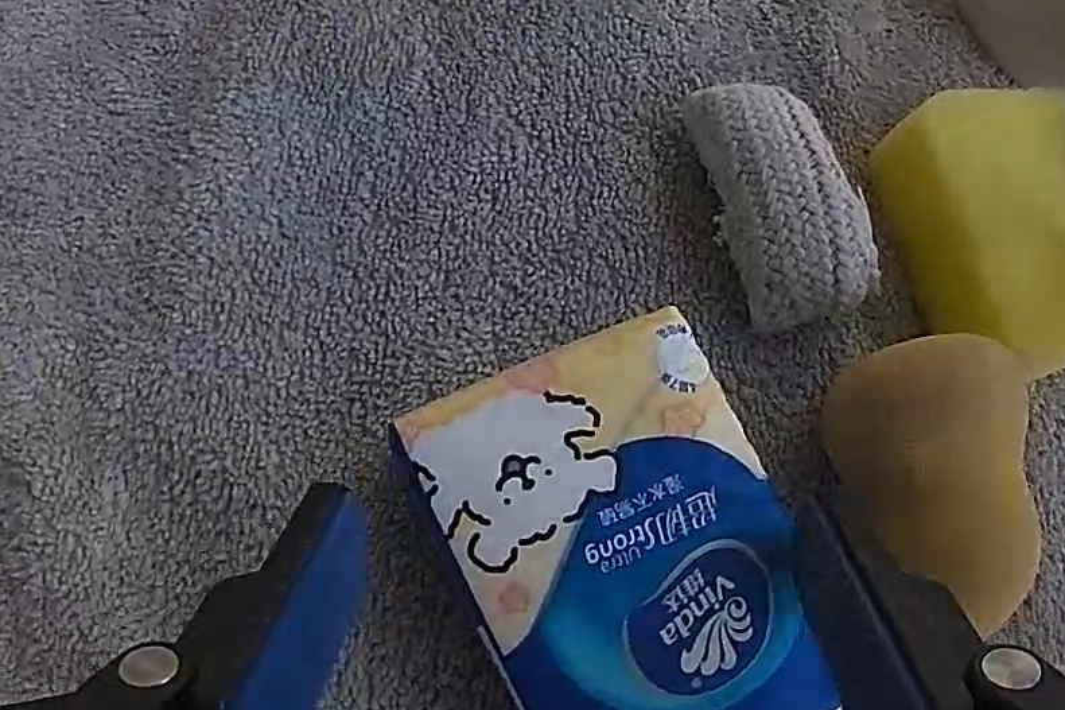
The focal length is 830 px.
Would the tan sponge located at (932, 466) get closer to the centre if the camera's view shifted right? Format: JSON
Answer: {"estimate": "yes"}
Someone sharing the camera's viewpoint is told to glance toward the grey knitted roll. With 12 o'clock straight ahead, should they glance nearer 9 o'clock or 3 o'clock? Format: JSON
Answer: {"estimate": "3 o'clock"}
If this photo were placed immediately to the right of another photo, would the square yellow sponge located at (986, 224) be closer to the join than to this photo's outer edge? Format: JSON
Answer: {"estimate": "no"}
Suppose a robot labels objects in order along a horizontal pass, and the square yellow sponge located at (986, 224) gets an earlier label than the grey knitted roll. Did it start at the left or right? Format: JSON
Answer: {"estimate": "right"}
